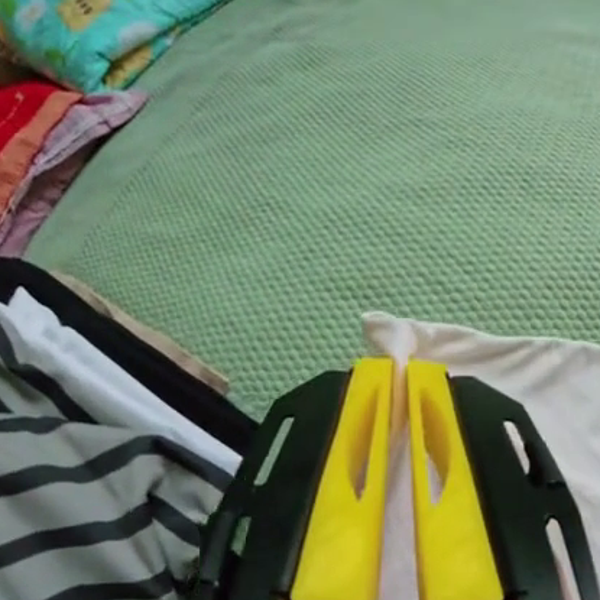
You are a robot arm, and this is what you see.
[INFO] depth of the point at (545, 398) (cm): 16.9
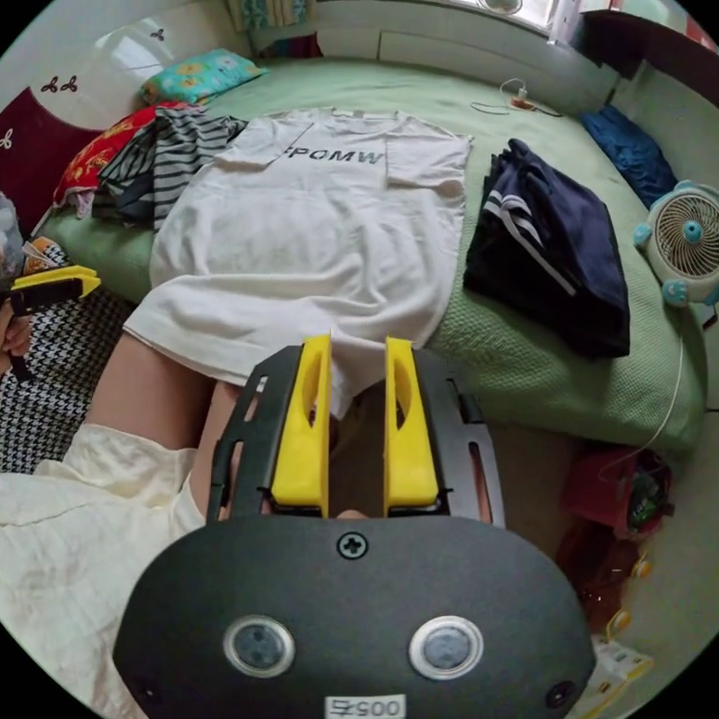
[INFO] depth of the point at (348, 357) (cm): 28.5
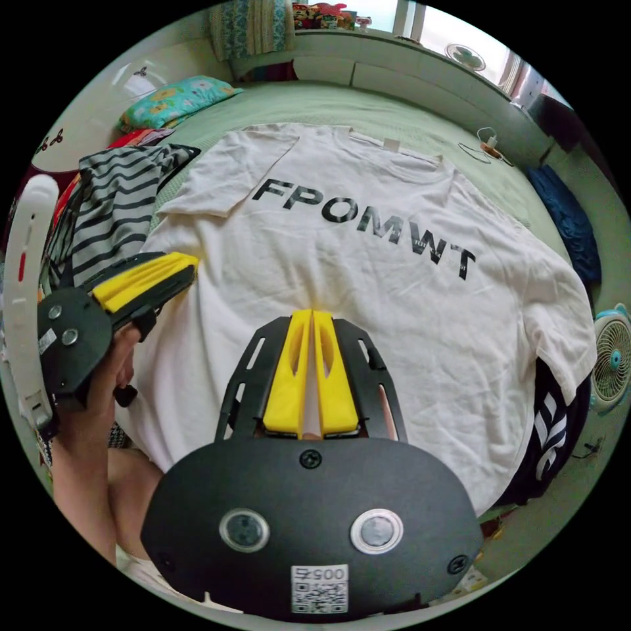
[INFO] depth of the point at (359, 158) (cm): 19.2
